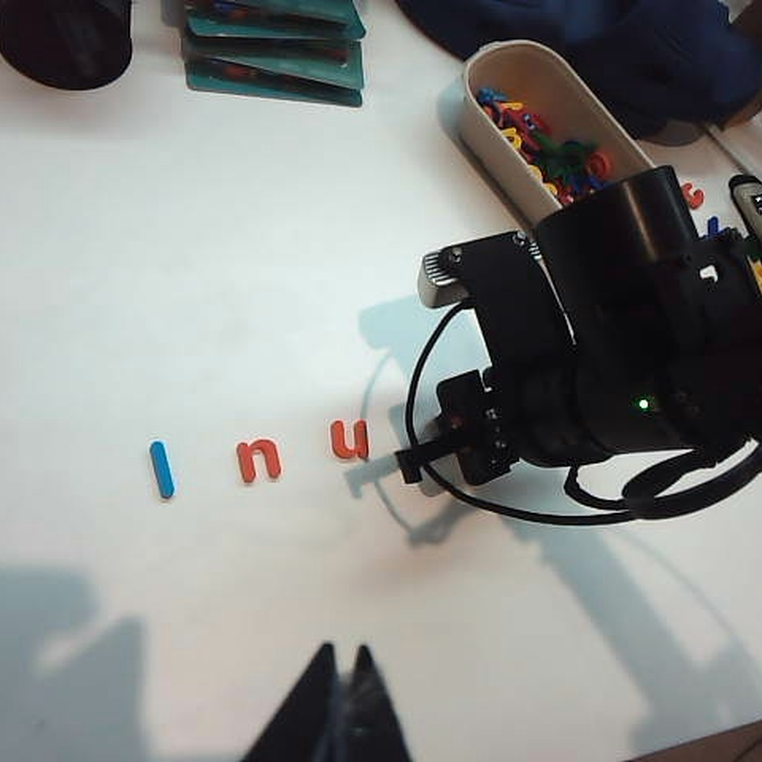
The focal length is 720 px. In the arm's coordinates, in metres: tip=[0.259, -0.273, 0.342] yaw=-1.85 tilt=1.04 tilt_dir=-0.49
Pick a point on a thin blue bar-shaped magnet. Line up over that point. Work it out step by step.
Thin blue bar-shaped magnet: at (157, 453)
Going straight down, the gripper lands at: (176, 742)
Error right in the image ~ -0.035 m
Error up in the image ~ 0.142 m
Image right, in the arm's axes = (cos(yaw), sin(yaw)) = (cos(-1.85), sin(-1.85)) = (-0.276, -0.961)
Image up, in the arm's axes = (-sin(yaw), cos(yaw)) = (0.961, -0.276)
Move = error right * image right + error up * image up = -0.035 * (-0.276, -0.961) + 0.142 * (0.961, -0.276) = (0.146, -0.006) m
Goal = tip + move = (0.259, -0.273) + (0.146, -0.006) = (0.405, -0.279) m
Distance to move = sqrt(0.146**2 + (-0.006)**2) = 0.146 m
Lined up already (within 0.02 m)? 0.146 >= 0.02, so no
